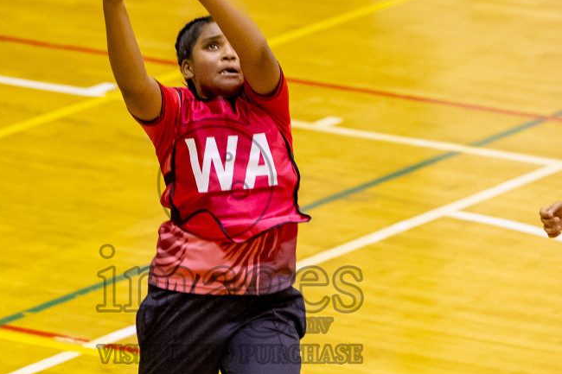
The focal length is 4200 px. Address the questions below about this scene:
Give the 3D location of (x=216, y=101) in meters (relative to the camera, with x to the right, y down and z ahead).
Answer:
(-0.19, -0.26, 12.54)

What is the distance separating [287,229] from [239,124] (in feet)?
1.19

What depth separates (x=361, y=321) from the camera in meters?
19.2

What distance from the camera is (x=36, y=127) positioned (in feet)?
81.3

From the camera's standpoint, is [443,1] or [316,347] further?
[443,1]

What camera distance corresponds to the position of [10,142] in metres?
24.3

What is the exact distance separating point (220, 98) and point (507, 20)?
55.9 feet

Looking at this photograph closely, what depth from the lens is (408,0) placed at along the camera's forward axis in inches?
1201

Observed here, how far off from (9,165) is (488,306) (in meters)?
4.67

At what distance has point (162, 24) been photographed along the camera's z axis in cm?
2890

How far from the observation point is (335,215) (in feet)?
72.0

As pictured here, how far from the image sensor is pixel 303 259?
2063cm

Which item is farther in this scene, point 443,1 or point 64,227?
point 443,1

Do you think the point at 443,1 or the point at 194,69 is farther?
the point at 443,1

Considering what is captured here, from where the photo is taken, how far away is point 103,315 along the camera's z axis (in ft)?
63.8

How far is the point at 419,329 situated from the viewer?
1907 centimetres

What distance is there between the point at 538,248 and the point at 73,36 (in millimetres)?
7951

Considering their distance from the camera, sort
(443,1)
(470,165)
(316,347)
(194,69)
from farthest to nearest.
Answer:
1. (443,1)
2. (470,165)
3. (316,347)
4. (194,69)

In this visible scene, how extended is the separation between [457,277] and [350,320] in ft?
3.97

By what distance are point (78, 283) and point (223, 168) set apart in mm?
7849

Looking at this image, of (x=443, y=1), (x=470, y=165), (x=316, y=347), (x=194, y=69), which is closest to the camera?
(x=194, y=69)

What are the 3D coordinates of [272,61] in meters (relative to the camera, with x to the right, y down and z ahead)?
(-0.02, -0.36, 12.18)

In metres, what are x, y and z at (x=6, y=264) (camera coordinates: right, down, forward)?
(-1.35, 0.38, 20.61)
